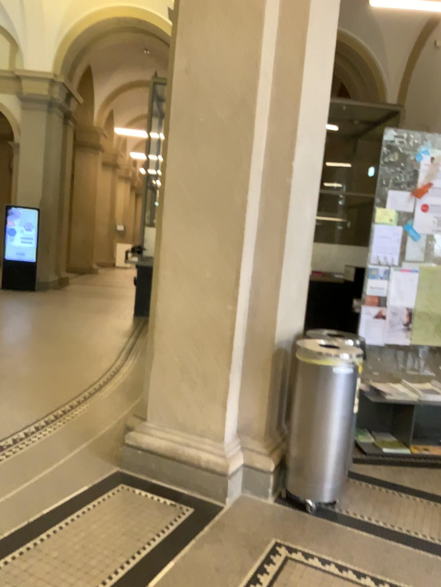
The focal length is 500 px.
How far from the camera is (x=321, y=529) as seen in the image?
2566 millimetres

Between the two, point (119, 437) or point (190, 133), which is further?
point (119, 437)

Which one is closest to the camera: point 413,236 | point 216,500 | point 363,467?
point 216,500

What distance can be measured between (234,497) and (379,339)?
5.83 feet

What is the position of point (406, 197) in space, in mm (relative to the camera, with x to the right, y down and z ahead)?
(1407, -720, 3775)

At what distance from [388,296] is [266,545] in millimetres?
2176

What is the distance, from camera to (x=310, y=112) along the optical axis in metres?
2.84

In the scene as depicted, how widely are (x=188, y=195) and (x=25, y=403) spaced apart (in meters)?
2.29

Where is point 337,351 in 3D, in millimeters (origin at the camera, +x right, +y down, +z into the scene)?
(613, 312, 2621)

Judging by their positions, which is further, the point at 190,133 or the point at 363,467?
the point at 363,467

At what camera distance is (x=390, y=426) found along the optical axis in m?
3.79

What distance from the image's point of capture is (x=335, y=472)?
274 centimetres

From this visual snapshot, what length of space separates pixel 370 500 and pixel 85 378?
9.13ft

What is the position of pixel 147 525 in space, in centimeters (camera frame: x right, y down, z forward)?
(-37, 115, 245)

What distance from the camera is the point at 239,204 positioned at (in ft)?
8.89

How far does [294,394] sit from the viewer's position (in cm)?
281

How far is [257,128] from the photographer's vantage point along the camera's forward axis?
275 centimetres

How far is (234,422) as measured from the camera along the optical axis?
2842 mm

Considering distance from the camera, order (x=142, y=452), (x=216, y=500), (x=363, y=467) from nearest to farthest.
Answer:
(x=216, y=500) < (x=142, y=452) < (x=363, y=467)

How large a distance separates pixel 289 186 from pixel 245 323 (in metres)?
0.84

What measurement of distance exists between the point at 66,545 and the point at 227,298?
4.67 ft

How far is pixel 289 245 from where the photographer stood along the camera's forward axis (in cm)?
296
